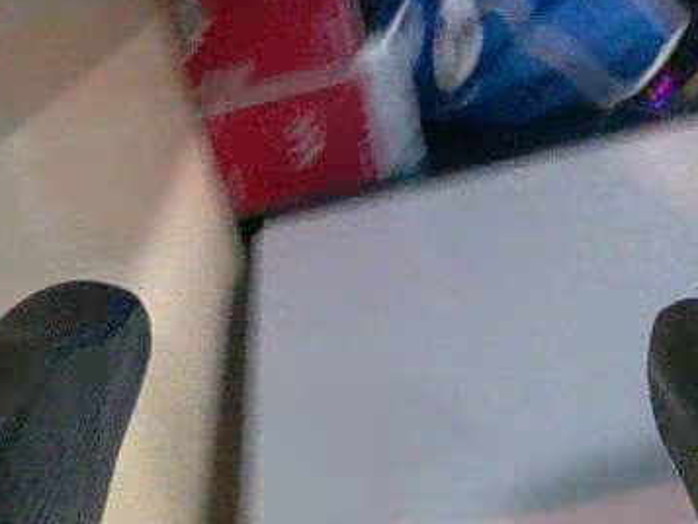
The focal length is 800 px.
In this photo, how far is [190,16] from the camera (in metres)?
0.690

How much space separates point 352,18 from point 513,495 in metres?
0.491

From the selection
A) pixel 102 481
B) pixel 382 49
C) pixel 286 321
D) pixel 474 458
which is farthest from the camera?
pixel 382 49

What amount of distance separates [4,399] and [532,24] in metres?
0.765

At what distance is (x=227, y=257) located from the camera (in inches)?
26.87

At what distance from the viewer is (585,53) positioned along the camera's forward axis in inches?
30.77

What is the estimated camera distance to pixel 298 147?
73.9cm

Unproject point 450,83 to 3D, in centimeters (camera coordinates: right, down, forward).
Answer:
(9.5, -16.8, 74.9)

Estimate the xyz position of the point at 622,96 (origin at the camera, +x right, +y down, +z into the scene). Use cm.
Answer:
(27.6, -16.7, 80.4)

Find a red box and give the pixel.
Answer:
[290,83]

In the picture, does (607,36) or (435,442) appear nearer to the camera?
(435,442)

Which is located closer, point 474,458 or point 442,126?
point 474,458

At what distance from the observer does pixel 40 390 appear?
7.2cm

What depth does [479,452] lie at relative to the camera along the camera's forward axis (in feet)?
1.196

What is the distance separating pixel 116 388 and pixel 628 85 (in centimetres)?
79.8

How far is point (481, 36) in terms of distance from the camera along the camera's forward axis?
2.473ft

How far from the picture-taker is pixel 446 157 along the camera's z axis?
0.777 metres

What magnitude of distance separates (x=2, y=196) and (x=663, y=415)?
24.5cm
